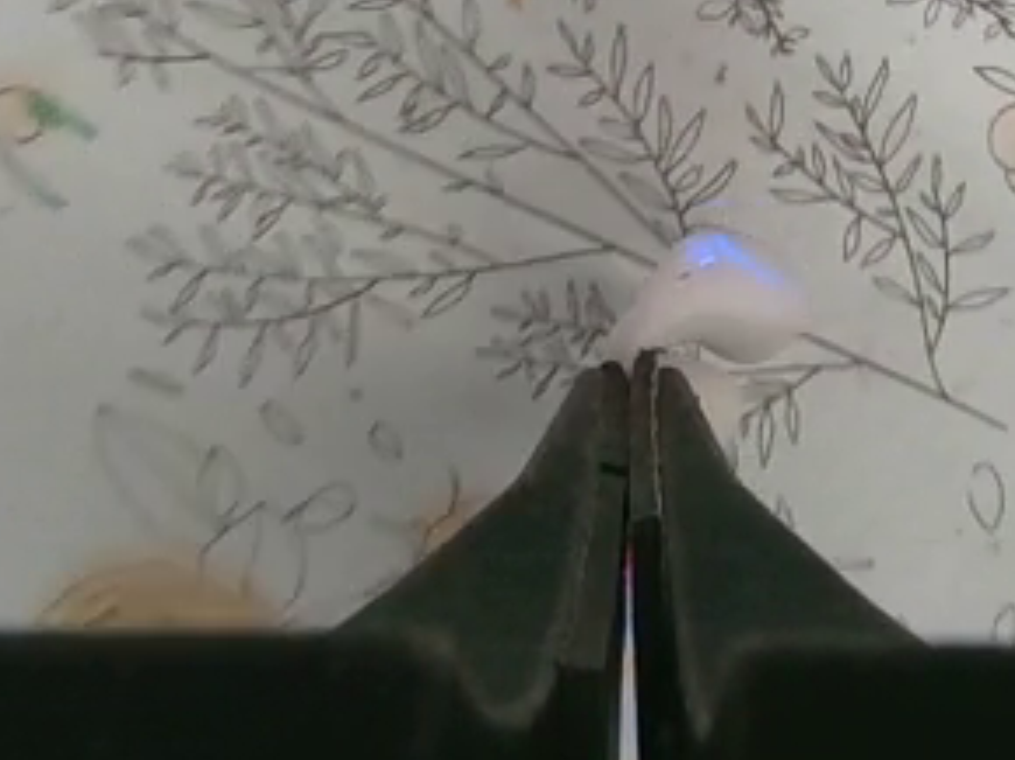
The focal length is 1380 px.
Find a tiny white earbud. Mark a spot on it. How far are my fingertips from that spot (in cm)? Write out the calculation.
Where the fingertips would meet: at (632, 399), depth ≈ 14.9 cm
Tiny white earbud: at (701, 302), depth ≈ 19.6 cm
Forward = object depth − fingertip depth = 19.6 − 14.9 = 4.7 cm
Right of the fingertips ≈ 0.9 cm
Down from the fingertips ≈ -0.8 cm
Total distance = √(forward² + right² + down²) = √(4.7² + 0.9² + (-0.8)²) = 4.9 cm
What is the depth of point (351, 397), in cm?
20.1
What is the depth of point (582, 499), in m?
0.103
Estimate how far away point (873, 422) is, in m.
0.203
